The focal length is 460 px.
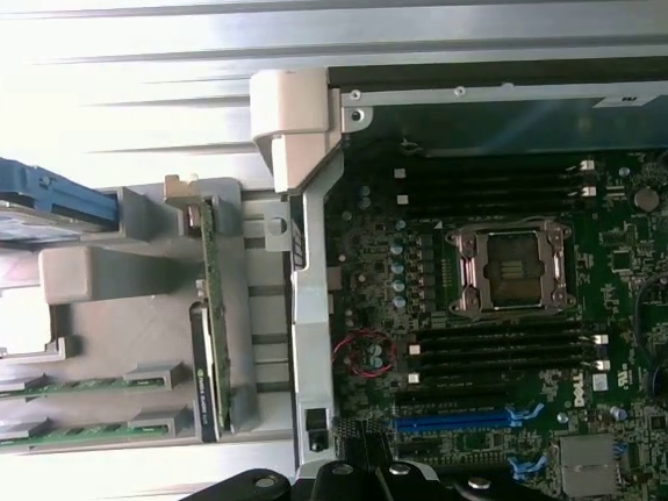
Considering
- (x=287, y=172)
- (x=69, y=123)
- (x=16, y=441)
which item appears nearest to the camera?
(x=287, y=172)

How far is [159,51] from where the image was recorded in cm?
39.1

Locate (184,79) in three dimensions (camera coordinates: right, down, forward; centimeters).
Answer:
(-12.6, -14.4, 38.9)

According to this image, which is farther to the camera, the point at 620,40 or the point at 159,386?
the point at 620,40

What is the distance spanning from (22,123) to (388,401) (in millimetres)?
379

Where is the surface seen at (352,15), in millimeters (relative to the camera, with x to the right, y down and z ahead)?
(16, -201, 395)

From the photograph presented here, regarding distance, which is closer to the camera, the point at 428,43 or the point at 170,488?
the point at 170,488

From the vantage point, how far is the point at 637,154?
37.1 cm

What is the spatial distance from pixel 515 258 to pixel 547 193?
0.06 meters

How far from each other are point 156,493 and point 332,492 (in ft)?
1.13

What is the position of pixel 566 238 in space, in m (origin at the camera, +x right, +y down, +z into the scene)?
(0.187, -0.009, 0.365)

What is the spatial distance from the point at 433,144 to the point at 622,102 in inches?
4.67

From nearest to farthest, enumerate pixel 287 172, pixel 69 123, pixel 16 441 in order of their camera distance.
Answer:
pixel 287 172 → pixel 16 441 → pixel 69 123

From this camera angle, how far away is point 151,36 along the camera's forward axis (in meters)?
0.39

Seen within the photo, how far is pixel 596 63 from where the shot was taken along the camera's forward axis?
219 mm

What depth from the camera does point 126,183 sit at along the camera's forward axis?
382 millimetres

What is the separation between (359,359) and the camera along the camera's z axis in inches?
14.04

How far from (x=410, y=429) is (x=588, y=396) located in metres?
0.15

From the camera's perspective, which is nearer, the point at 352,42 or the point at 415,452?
the point at 415,452

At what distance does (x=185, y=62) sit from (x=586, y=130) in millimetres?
318

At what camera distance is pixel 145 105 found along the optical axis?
1.271ft

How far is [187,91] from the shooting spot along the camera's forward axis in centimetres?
38.9

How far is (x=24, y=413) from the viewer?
1.188ft
